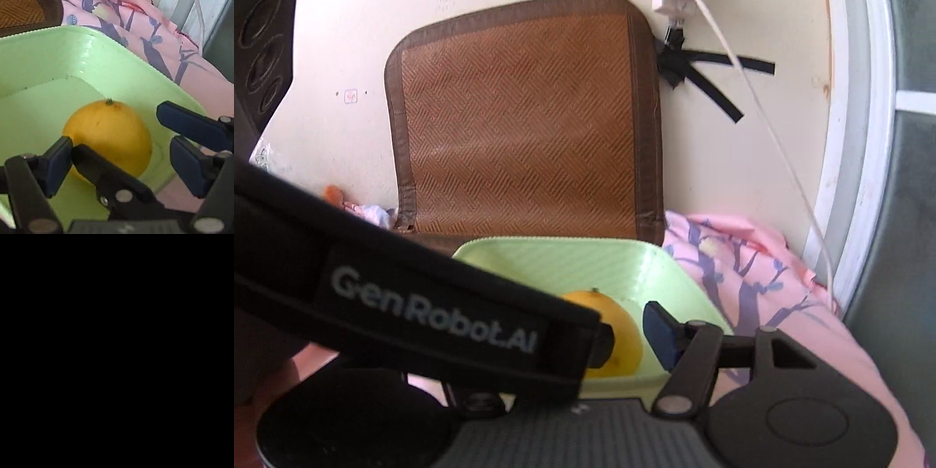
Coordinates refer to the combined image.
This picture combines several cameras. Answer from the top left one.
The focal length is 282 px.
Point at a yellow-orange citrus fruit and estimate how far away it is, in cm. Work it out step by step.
Pixel: (110, 138)
Opposite edges: (75, 111), (152, 152)
Apparent size = sqrt((152 - 75)^2 + (152 - 111)^2) = 87 px
Real size ≈ 5.8 cm
Distance = focal length * real size / apparent size = 282 * 5.8 / 87 = 18.8 cm
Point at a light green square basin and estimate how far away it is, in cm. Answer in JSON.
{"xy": [13, 81], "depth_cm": 24.7}
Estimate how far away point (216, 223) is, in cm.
6.0
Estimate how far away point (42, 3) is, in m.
0.37
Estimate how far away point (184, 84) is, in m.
0.34
